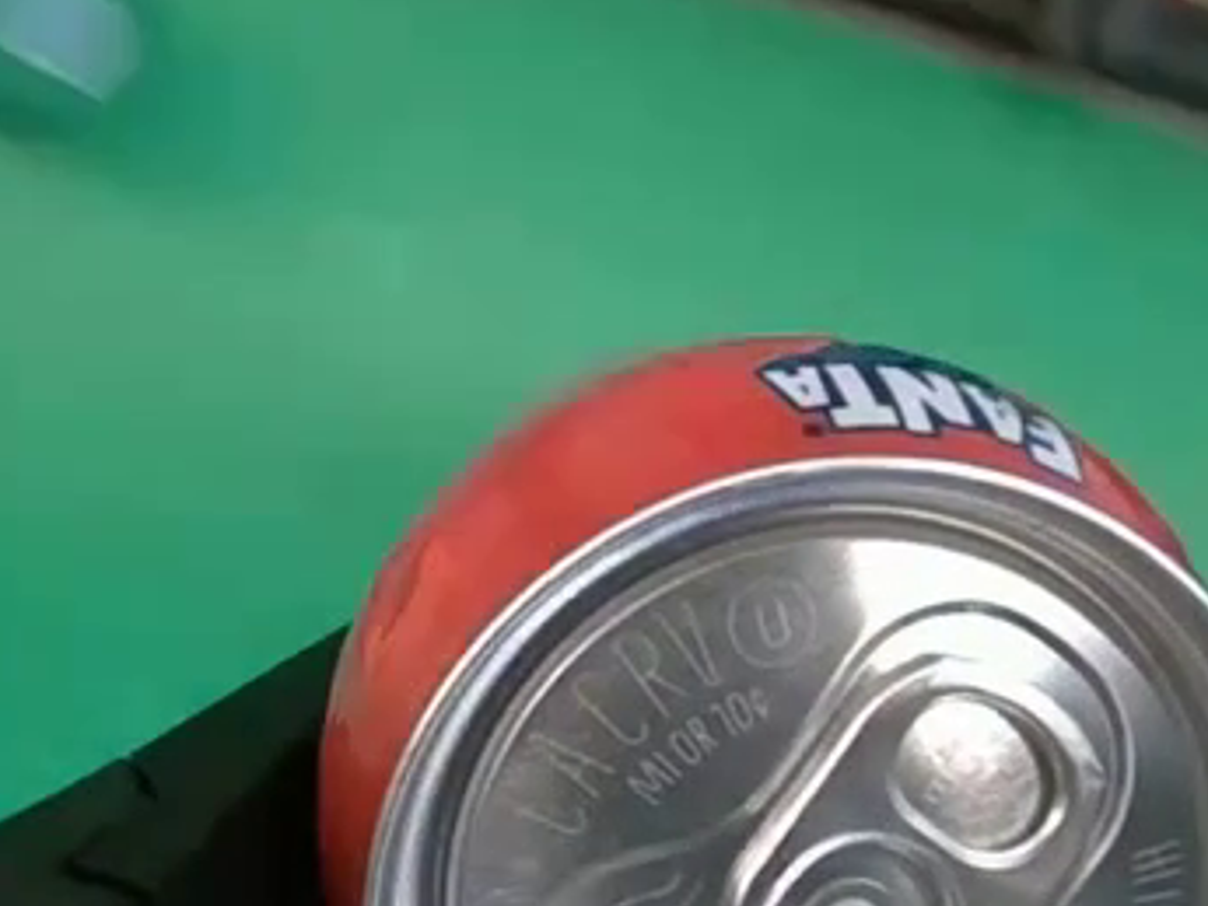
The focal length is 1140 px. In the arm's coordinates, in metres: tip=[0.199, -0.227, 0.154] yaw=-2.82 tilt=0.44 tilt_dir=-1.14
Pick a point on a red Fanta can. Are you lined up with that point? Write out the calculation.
Red Fanta can: at (845, 715)
Going straight down, the gripper lands at: (757, 671)
Gap right in the image ~ 0.002 m
Gap up in the image ~ 0.003 m
Image right, in the arm's axes = (cos(yaw), sin(yaw)) = (cos(-2.82), sin(-2.82)) = (-0.949, -0.316)
Image up, in the arm's axes = (-sin(yaw), cos(yaw)) = (0.316, -0.949)
Move = gap right * image right + gap up * image up = 0.002 * (-0.949, -0.316) + 0.003 * (0.316, -0.949) = (-0.001, -0.003) m
Target = tip + move = (0.199, -0.227) + (-0.001, -0.003) = (0.198, -0.230) m
Length of the move = sqrt((-0.001)**2 + (-0.003)**2) = 0.003 m
Lined up (within 0.02 m)? 0.003 < 0.02, so yes
